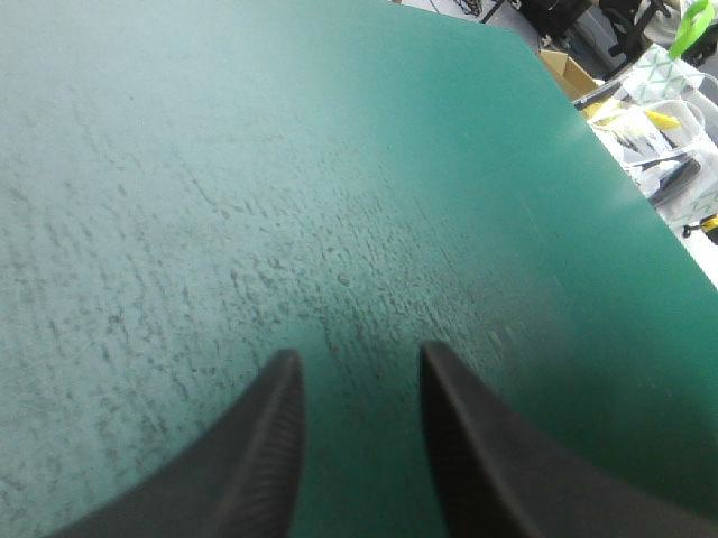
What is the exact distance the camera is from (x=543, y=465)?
0.238 ft

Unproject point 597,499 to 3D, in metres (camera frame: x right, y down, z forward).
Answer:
(0.028, 0.030, 0.064)

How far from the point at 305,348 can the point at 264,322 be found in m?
0.029

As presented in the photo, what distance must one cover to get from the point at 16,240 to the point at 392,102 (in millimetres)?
378

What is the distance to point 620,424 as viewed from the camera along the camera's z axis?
460 millimetres

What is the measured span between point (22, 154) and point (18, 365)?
0.397ft

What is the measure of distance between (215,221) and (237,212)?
0.018 m

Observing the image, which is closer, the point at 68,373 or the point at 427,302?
the point at 68,373

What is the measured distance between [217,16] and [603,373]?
45.3 centimetres

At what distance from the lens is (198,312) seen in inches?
11.99

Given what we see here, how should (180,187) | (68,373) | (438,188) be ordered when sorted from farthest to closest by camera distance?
(438,188)
(180,187)
(68,373)

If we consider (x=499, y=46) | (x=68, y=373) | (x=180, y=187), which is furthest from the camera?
(x=499, y=46)

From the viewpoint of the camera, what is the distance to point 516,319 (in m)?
0.465

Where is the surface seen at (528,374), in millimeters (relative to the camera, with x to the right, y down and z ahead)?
(135, 104, 432)

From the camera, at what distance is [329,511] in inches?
11.10

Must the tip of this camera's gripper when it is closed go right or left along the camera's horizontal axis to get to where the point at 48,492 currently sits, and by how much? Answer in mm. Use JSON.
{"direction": "left", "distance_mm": 124}

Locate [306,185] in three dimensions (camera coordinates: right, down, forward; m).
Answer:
(-0.036, -0.042, 0.413)

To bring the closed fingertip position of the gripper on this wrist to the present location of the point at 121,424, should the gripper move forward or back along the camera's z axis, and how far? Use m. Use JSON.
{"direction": "forward", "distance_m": 0.133}

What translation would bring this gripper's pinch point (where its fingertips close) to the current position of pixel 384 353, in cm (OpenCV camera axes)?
(1.8, 4.2, 24.2)

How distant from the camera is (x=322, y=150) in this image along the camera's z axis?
0.450 meters

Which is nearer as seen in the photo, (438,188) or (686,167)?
(438,188)

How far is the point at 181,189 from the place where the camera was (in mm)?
347

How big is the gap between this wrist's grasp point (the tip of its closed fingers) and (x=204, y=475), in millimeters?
50

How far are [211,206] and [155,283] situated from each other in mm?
70

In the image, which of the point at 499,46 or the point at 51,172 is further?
the point at 499,46

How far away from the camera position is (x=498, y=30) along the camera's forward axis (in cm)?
88.7

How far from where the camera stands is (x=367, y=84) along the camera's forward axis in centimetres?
55.2
